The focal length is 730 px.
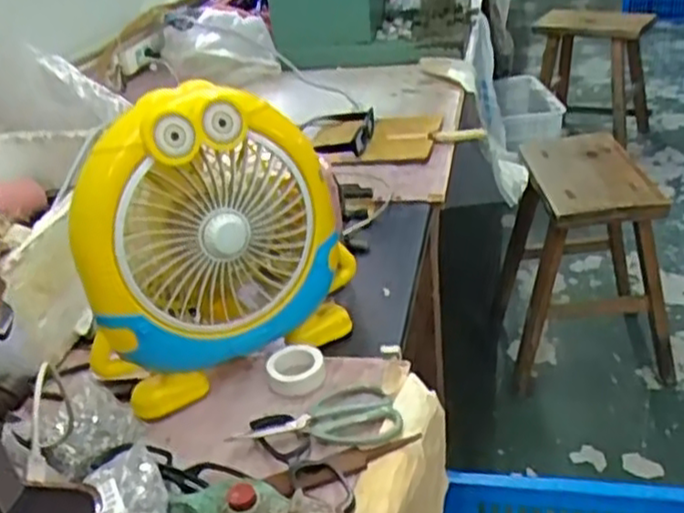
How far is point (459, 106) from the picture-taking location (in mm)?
1363

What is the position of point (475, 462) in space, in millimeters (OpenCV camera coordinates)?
(304, 468, 1654)

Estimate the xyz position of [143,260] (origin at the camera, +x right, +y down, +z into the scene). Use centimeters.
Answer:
(-18.2, 0.4, 66.6)

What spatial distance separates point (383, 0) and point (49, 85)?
901mm

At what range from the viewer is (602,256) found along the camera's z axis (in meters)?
2.193

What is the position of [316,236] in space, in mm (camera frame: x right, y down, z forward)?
(-25, -19, 705)

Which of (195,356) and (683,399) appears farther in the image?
(683,399)

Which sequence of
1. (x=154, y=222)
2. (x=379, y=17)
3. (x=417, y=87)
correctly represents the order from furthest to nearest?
1. (x=379, y=17)
2. (x=417, y=87)
3. (x=154, y=222)

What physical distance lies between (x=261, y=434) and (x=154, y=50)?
1.308 meters

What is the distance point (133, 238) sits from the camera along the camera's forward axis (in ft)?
2.133

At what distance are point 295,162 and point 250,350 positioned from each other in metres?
0.195

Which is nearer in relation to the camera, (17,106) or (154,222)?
(154,222)

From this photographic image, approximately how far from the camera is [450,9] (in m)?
1.488

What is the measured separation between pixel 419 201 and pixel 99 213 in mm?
507

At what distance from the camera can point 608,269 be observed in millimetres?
2211

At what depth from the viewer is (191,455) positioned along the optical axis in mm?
626

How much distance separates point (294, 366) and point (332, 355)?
0.053 metres

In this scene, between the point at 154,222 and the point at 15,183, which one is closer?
the point at 154,222

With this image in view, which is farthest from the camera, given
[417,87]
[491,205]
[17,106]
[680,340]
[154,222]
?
[491,205]

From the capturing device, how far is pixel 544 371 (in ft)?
6.043

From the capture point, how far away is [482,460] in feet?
5.407

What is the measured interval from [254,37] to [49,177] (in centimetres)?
68.2

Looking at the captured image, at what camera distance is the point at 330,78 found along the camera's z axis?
1.524 meters
